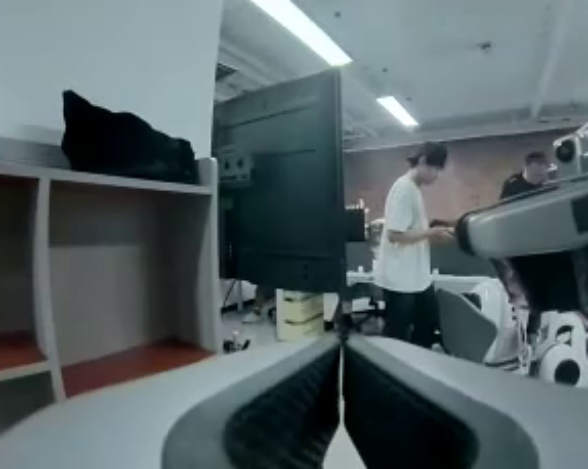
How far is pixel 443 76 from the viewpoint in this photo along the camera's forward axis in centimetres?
306.1

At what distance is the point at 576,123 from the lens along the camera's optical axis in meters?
3.149

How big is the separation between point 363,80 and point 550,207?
3464 millimetres

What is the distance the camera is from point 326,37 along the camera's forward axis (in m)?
1.845

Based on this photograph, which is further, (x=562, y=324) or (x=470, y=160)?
(x=470, y=160)

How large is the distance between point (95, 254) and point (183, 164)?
0.669ft

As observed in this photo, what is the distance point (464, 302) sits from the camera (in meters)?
1.457

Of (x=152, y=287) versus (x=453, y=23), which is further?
(x=453, y=23)

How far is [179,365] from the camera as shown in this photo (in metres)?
0.473

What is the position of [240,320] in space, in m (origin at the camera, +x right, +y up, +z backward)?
(-0.650, -1.045, -3.780)

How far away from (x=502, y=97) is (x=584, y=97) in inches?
50.61

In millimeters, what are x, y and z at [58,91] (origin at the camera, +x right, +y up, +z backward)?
(-371, 205, -396)

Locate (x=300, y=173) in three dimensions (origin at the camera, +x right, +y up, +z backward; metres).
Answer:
(0.018, 0.194, -0.969)

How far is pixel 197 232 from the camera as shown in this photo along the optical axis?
535 millimetres

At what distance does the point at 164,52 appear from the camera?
1.768 ft

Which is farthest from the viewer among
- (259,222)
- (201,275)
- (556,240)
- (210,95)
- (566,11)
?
(566,11)

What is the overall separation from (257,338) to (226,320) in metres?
0.734

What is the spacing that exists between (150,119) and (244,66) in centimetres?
270.4

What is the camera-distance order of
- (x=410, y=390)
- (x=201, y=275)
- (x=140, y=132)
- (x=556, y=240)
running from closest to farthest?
1. (x=410, y=390)
2. (x=556, y=240)
3. (x=140, y=132)
4. (x=201, y=275)

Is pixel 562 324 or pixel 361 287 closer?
pixel 562 324

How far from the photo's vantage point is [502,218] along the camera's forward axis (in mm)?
132

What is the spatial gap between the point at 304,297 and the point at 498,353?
1.944m

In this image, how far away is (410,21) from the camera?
2.137 m
